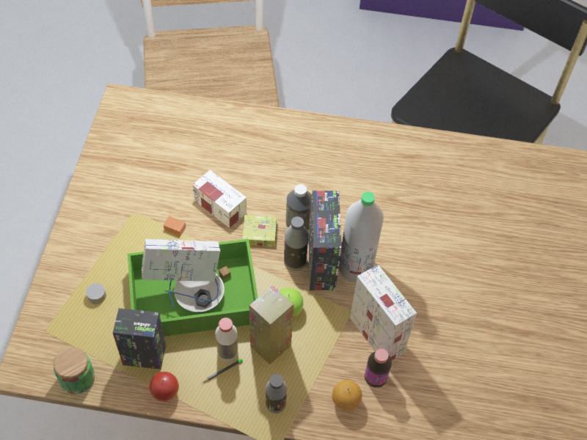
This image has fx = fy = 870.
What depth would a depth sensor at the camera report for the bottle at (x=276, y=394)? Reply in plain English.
Around 1.90 m.
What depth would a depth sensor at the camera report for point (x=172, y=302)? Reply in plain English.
Around 2.05 m.
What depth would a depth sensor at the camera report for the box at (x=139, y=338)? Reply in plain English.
Around 1.91 m.
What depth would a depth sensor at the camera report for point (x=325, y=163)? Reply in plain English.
Around 2.40 m.
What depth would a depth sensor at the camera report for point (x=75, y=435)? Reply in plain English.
Around 2.69 m.
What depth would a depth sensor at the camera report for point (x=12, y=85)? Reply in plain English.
Around 3.49 m.
